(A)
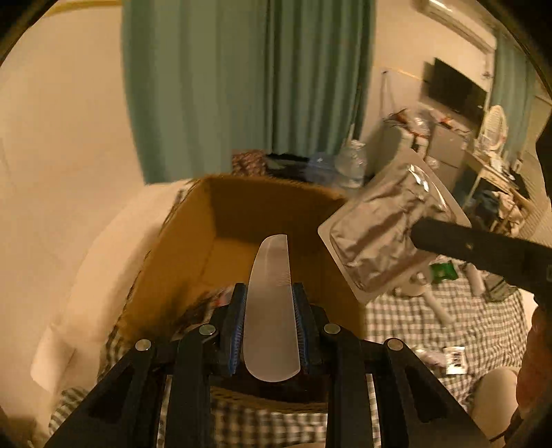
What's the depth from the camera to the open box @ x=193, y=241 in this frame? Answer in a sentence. The range from the camera to the open box @ x=193, y=241 is 301 millimetres.
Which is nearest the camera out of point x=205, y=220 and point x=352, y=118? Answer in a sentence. Looking at point x=205, y=220 and point x=352, y=118, what sits nearer the lens is point x=205, y=220.
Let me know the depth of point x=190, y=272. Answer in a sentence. In camera coordinates, point x=190, y=272 has a depth of 298 millimetres.
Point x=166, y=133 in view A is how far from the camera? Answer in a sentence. The depth of point x=166, y=133 in view A is 615 millimetres.
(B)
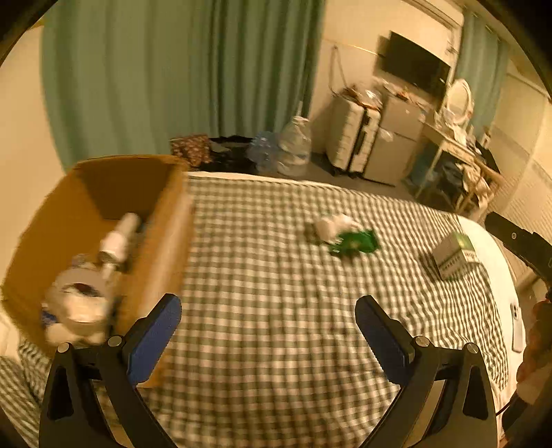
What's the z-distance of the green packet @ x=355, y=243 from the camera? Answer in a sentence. The camera sees the green packet @ x=355, y=243 at a depth of 338 millimetres.
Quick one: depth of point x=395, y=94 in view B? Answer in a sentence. Looking through the camera, point x=395, y=94 in view B is about 1183 millimetres away.
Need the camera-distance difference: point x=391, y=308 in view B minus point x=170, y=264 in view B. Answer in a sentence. With point x=170, y=264 in view B set to zero depth, point x=391, y=308 in view B sits at 66 millimetres.
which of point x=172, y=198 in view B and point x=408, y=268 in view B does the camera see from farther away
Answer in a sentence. Between point x=408, y=268 in view B and point x=172, y=198 in view B, the one that lies farther from the camera is point x=408, y=268 in view B.
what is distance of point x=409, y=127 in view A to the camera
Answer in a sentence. The range from the camera to point x=409, y=127 in view A is 1215 millimetres.
